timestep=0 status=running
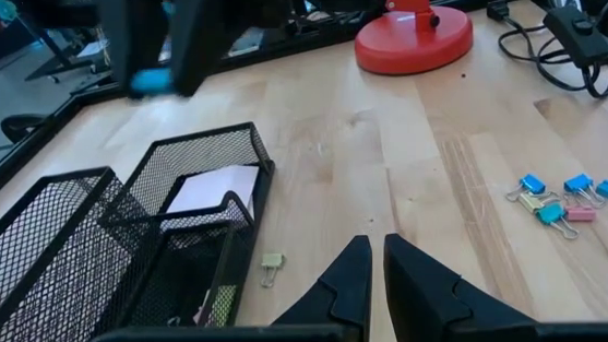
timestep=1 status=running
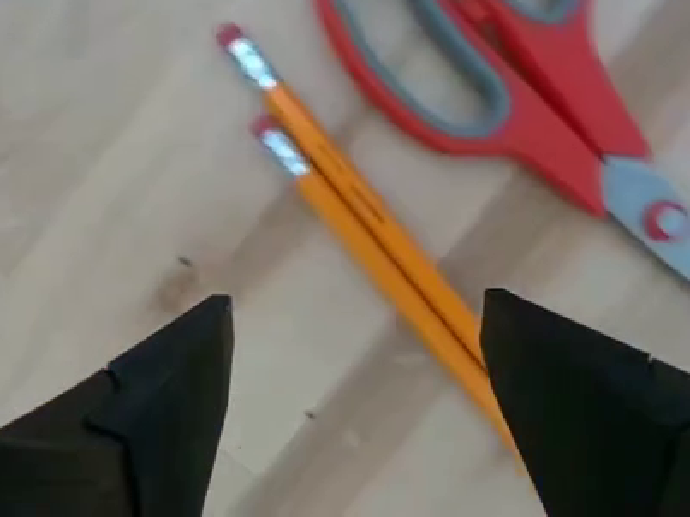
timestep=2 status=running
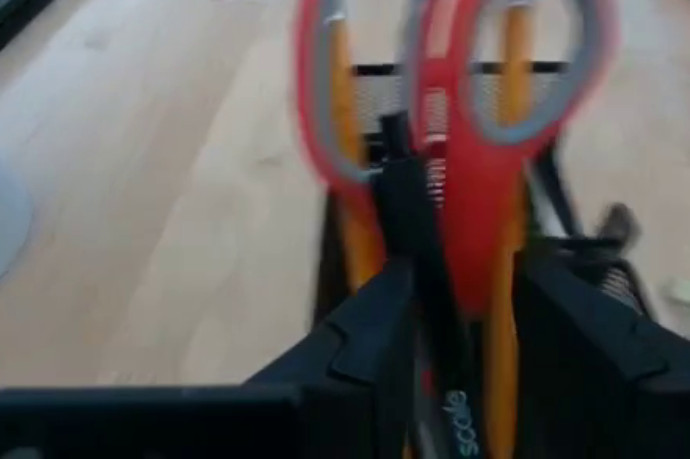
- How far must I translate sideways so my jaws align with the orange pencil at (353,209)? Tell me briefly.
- About 2.2 centimeters to the left, I think.
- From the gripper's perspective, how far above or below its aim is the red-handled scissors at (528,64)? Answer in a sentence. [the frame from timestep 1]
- Shift 4.3 centimeters up to line up.
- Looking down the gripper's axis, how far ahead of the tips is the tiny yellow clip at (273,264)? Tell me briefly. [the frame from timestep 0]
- 12.1 centimeters or so.
